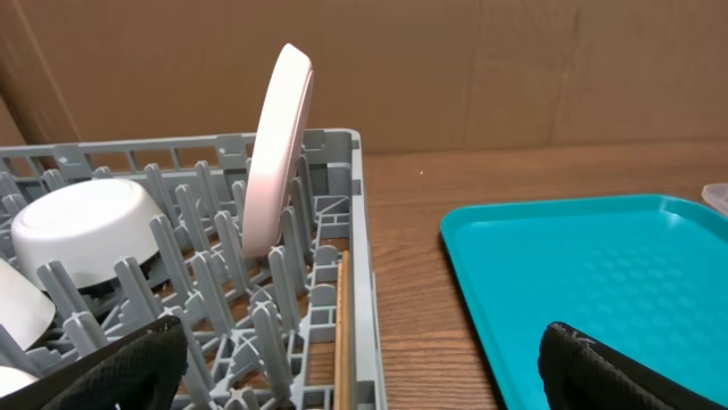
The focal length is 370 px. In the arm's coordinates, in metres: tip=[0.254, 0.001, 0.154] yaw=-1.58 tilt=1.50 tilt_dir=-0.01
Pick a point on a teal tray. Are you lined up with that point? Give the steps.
Teal tray: pixel (607, 265)
Where the gripper would land if lowered straight down: below the image
Error right in the image ≈ 0.229 m
Error up in the image ≈ 0.209 m
Image right, in the arm's axes = (cos(yaw), sin(yaw)) = (cos(-1.58), sin(-1.58)) = (-0.009, -1.000)
Image up, in the arm's axes = (-sin(yaw), cos(yaw)) = (1.000, -0.009)
Move = error right · image right + error up · image up = 0.229 · (-0.009, -1.000) + 0.209 · (1.000, -0.009) = (0.207, -0.231) m
Target = tip + move = (0.254, 0.001) + (0.207, -0.231) = (0.461, -0.230) m
Length of the move = √(0.207² + (-0.231)²) = 0.310 m
Lined up (within 0.02 m)? 0.310 ≥ 0.02, so no
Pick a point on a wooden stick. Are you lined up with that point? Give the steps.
Wooden stick: pixel (342, 314)
Where the gripper would land if lowered straight down: below the image
Error right in the image ≈ -0.020 m
Error up in the image ≈ 0.136 m
Image right, in the arm's axes = (cos(yaw), sin(yaw)) = (cos(-1.58), sin(-1.58)) = (-0.009, -1.000)
Image up, in the arm's axes = (-sin(yaw), cos(yaw)) = (1.000, -0.009)
Move = error right · image right + error up · image up = -0.020 · (-0.009, -1.000) + 0.136 · (1.000, -0.009) = (0.136, 0.019) m
Target = tip + move = (0.254, 0.001) + (0.136, 0.019) = (0.390, 0.020) m
Length of the move = √(0.136² + 0.019²) = 0.137 m
Lined up (within 0.02 m)? 0.137 ≥ 0.02, so no
